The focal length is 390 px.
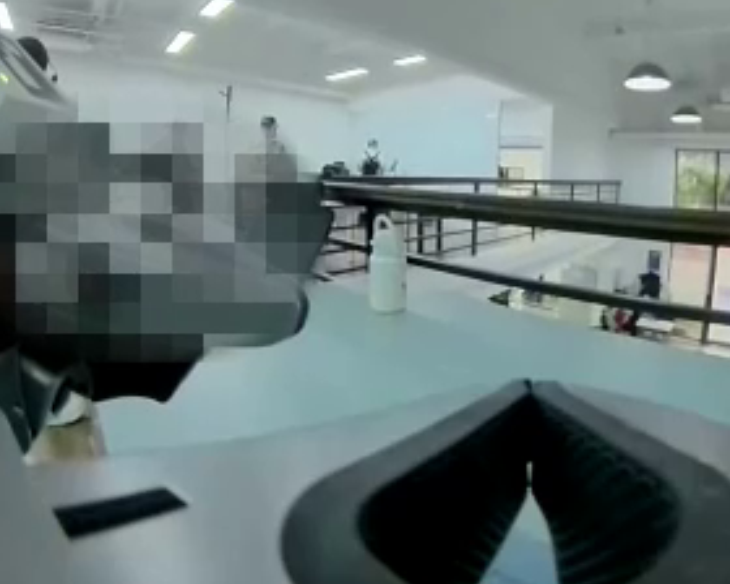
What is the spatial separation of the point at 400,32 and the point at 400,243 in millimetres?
2854

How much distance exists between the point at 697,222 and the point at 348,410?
29.03 inches

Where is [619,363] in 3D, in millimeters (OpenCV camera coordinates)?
(423, 149, 600)

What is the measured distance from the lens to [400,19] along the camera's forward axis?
289.1cm

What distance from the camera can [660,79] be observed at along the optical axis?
2859 mm

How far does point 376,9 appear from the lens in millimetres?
2748

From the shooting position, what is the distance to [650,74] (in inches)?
113.88

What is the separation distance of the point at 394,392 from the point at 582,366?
0.32m

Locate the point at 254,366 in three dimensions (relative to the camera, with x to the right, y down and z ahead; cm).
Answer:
(-19.1, 12.7, 73.6)

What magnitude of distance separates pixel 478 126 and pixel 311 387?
4960 mm

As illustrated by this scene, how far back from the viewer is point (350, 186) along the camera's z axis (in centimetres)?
151.7

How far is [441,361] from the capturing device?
0.71m

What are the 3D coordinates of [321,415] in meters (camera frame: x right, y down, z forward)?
(-0.063, 0.169, 0.585)

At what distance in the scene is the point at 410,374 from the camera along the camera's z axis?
680 mm

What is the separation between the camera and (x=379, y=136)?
5501mm

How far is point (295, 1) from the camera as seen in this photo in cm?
242.2
